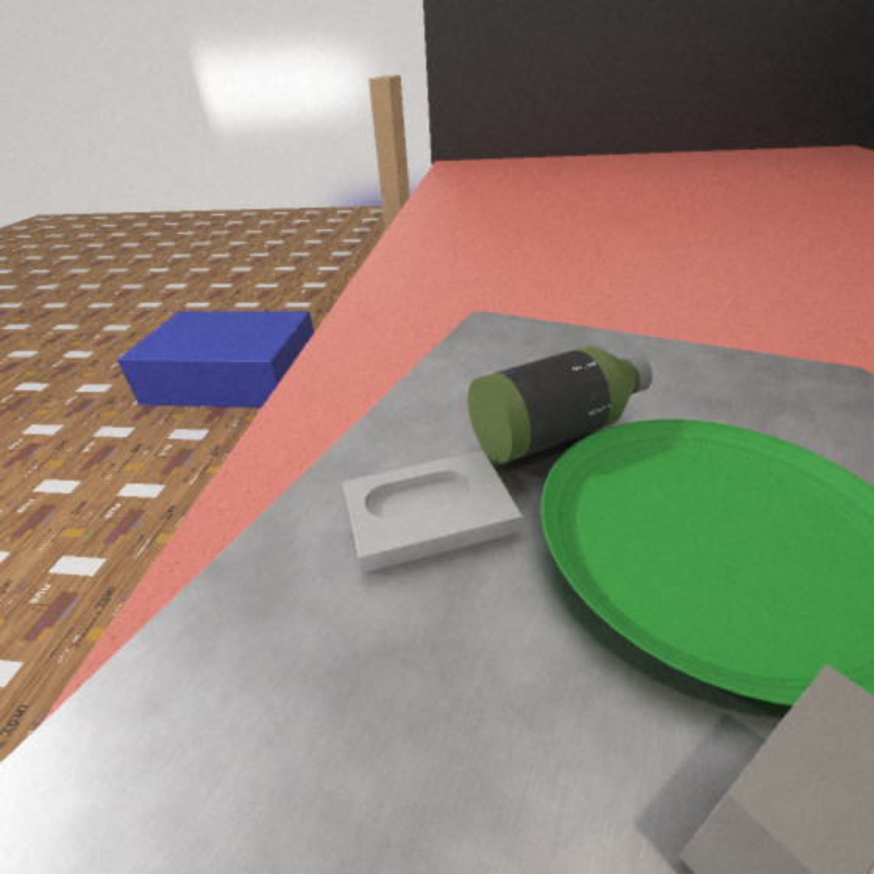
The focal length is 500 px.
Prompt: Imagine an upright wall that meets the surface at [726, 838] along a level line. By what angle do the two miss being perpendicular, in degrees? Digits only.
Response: 90

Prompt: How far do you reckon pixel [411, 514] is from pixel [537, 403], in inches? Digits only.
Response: 4.4

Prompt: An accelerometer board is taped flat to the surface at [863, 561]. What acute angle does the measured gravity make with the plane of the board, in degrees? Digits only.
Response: 90

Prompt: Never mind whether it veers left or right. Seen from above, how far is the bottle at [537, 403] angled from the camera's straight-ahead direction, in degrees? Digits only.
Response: 67

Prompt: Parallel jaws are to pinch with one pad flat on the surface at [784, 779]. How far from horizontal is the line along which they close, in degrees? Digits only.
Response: 90

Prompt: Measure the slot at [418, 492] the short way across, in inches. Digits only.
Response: 1.3

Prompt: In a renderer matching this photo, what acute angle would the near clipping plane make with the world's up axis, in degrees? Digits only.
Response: 37

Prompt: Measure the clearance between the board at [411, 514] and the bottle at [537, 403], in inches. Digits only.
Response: 0.3

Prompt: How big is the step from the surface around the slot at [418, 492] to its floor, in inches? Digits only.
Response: 0.3

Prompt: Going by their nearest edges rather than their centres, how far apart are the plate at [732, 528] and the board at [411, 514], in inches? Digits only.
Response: 0.5

